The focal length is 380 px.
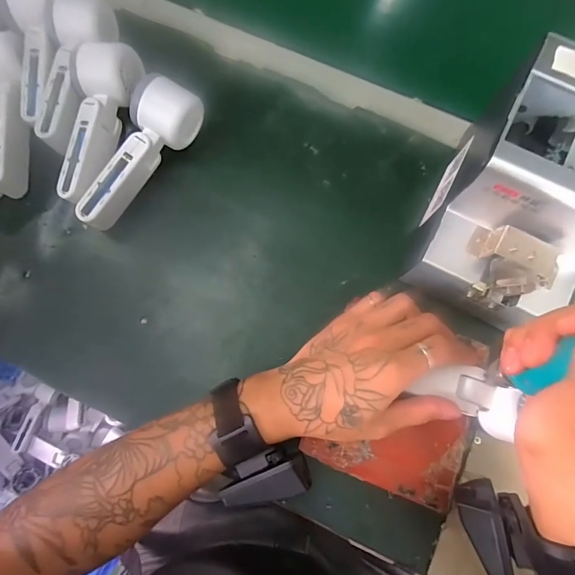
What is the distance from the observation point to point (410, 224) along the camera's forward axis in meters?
0.40

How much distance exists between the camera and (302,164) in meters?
0.42

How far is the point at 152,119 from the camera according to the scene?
14.58 inches

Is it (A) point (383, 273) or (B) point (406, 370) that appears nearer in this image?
(B) point (406, 370)

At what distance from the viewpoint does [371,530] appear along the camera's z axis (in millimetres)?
345

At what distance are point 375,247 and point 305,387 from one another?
0.18 meters

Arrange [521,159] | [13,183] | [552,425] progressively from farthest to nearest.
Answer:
1. [13,183]
2. [521,159]
3. [552,425]

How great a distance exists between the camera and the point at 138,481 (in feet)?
0.92

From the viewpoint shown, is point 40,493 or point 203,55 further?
point 203,55

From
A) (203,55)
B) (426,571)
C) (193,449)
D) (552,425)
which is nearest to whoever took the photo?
(552,425)

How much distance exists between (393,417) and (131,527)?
8.39 inches

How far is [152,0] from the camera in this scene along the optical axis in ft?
1.47

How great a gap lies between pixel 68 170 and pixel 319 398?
313 mm

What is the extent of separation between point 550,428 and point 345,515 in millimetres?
212

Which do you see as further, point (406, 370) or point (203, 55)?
point (203, 55)

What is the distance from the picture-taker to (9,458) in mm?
763

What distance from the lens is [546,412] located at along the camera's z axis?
208 mm

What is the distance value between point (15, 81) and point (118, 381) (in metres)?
0.32

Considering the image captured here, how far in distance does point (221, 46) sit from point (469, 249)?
1.134 ft

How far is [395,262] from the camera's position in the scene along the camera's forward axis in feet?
1.28

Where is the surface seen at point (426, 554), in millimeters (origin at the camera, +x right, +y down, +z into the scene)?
(123, 235, 337)

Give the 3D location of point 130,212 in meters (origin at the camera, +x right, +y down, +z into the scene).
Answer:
(-0.164, -0.078, 0.400)

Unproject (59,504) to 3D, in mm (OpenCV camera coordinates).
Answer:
(-166, 157, 278)
